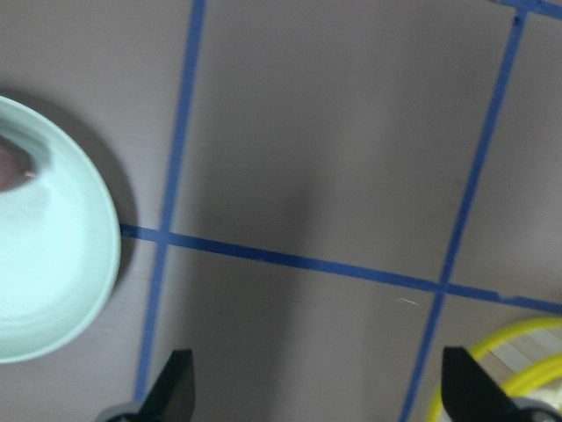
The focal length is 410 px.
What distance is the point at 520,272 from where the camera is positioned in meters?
0.363

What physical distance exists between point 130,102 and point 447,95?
24.9cm

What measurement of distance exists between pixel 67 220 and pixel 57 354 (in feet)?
0.386

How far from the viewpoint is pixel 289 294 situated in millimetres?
347

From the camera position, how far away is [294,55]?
1.021 ft

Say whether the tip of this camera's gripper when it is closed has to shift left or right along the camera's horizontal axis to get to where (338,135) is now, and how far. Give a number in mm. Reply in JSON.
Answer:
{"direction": "right", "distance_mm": 31}

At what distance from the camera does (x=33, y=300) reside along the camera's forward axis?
12.73 inches

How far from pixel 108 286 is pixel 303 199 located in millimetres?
164

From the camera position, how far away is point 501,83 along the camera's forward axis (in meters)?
0.330

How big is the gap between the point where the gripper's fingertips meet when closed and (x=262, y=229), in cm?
18.2

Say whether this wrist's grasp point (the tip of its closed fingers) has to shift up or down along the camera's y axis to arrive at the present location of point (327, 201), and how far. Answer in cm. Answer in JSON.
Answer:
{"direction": "up", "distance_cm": 6.5}

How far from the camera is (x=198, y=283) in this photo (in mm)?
338

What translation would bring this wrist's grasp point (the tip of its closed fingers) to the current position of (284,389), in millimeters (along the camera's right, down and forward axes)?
(-12, 103, 204)

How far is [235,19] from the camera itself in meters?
0.302

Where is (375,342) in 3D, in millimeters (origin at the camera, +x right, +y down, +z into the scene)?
(81, 118, 363)

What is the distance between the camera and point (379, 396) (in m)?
0.374

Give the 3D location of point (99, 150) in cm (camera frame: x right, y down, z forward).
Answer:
(-14.1, -4.5, 31.0)

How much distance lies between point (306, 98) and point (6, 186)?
22.3 cm

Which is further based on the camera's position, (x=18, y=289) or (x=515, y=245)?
(x=515, y=245)

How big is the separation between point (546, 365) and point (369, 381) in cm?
14.3

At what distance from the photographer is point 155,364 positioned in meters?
0.348

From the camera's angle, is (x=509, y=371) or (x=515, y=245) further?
(x=515, y=245)

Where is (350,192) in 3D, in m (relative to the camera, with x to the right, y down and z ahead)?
(0.055, -0.015, 0.336)

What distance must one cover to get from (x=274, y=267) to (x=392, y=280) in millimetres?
104
